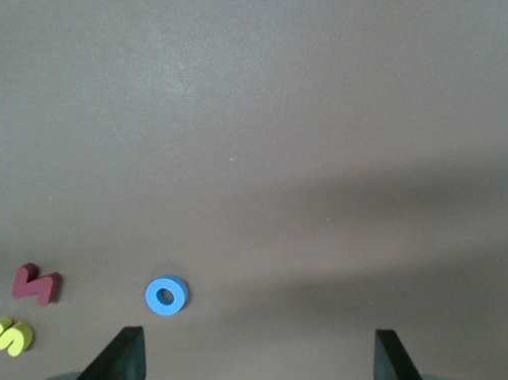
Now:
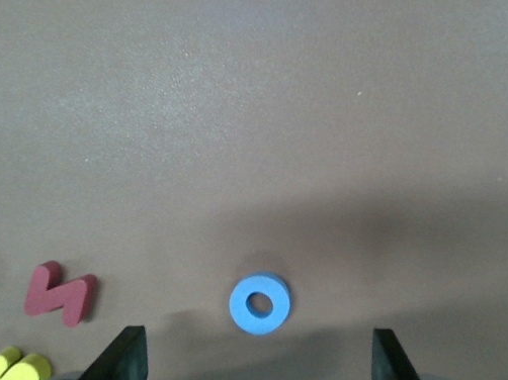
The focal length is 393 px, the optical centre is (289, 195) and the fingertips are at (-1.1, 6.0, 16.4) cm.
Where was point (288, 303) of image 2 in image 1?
[184, 296]
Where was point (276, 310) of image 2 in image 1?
[175, 300]
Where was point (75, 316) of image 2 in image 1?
[46, 300]
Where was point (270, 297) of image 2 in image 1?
[172, 292]
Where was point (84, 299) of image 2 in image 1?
[51, 289]
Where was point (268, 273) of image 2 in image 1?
[172, 276]
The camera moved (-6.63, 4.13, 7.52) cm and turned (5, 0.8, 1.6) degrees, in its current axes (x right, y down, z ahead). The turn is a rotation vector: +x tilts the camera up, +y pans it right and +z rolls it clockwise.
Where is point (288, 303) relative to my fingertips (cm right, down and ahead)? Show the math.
In image 1: (184, 296)
Lens distortion: small
With the camera's turn undone = (184, 296) rotated by (-5, -0.8, -1.6) degrees = (179, 337)
Parallax in x = 179 - 288 = -109 px
Pixels from centre = 179 - 289 = -110 px
Depth = (focal length × move right - pixels from centre × move ahead) / parallax = (393 × (-6.63) - (-110) × 7.52) / (-109) = (-2605.59 - (-827.2)) / (-109) = -1778.39 / (-109) = 16.3 cm
Right of the camera = (x - centre x) × depth / focal length = (288 - 289) × 16.3 / 393 = 0.0 cm
Down from the camera = (y - centre y) × depth / focal length = (303 - 195) × 16.3 / 393 = 4.5 cm
Offset = (right, down, depth) - fingertips = (0.0, 4.5, 16.3) - (-1.1, 6.0, 16.4) = (1.1, -1.5, -0.1) cm
If I closed now, would that point be between the fingertips? maybe
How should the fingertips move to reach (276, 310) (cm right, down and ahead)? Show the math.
In image 1: (175, 300)
Lens distortion: small
With the camera's turn undone = (175, 300) rotated by (-5, -0.8, -1.6) degrees = (169, 342)
Parallax in x = 169 - 276 = -107 px
Pixels from centre = 169 - 289 = -120 px
Depth = (focal length × move right - pixels from centre × move ahead) / parallax = (393 × (-6.63) - (-120) × 7.52) / (-107) = (-2605.59 - (-902.4)) / (-107) = -1703.19 / (-107) = 15.9 cm
Right of the camera = (x - centre x) × depth / focal length = (276 - 289) × 15.9 / 393 = -0.5 cm
Down from the camera = (y - centre y) × depth / focal length = (310 - 195) × 15.9 / 393 = 4.7 cm
Offset = (right, down, depth) - fingertips = (-0.5, 4.7, 15.9) - (-1.1, 6.0, 16.4) = (0.6, -1.3, -0.5) cm
If I closed now, would that point be between the fingertips? maybe
